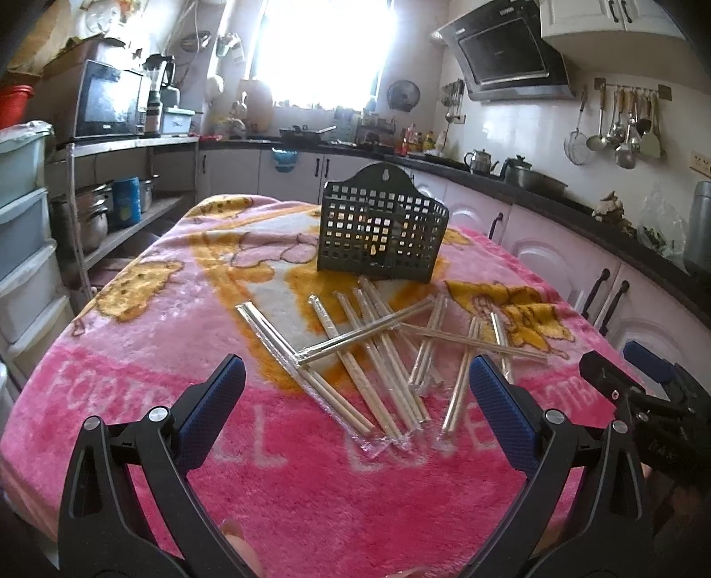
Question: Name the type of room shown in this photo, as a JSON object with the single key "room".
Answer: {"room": "kitchen"}

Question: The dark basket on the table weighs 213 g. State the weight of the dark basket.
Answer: 213 g

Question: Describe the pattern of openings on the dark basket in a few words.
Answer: A grid of small holes

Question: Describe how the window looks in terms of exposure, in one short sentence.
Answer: The window is overexposed and glows bright white.

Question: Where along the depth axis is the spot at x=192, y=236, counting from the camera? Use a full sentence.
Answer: The z-distance from the camera to the spot at x=192, y=236 is 16.4 inches.

